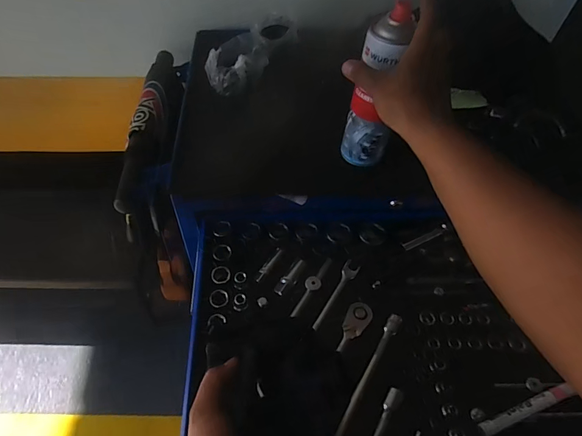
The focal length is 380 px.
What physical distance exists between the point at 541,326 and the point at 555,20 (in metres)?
0.860

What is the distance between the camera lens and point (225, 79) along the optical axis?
0.645 meters

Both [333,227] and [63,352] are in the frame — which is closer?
[333,227]

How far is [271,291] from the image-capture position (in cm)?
53.4

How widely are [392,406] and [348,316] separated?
4.65 inches

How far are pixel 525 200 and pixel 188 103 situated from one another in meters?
0.507

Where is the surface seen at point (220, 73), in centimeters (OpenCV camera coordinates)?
(-12.5, -25.3, 64.9)

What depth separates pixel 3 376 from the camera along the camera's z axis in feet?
3.897

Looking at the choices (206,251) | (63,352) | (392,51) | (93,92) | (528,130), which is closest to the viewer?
(392,51)

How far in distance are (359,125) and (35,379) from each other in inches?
52.36

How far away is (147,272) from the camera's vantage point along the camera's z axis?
48.93 inches

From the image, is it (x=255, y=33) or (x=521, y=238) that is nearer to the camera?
(x=521, y=238)

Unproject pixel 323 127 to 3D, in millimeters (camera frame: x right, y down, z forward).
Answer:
(67, -193, 811)

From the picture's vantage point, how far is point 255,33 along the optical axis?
28.55 inches

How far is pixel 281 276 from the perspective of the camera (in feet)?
1.817

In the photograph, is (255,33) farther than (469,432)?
Yes

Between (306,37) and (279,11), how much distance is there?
0.071 metres

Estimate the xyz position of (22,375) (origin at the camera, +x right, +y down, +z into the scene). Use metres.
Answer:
(-0.901, 0.529, 1.189)

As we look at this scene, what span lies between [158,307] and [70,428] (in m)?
0.443

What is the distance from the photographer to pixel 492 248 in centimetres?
31.8

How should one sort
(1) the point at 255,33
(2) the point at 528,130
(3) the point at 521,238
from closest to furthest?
(3) the point at 521,238 → (2) the point at 528,130 → (1) the point at 255,33

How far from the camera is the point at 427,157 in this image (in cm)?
37.7

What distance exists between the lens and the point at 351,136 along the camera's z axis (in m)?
0.557
